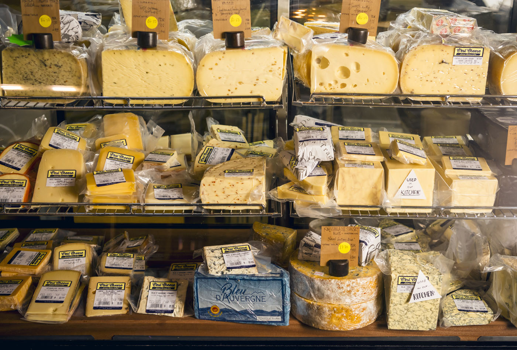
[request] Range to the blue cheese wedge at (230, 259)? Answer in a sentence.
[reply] I'd estimate 1.28m.
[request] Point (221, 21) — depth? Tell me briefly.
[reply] Maybe 1.16m.
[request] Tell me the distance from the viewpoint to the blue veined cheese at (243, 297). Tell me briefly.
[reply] About 1.29m.
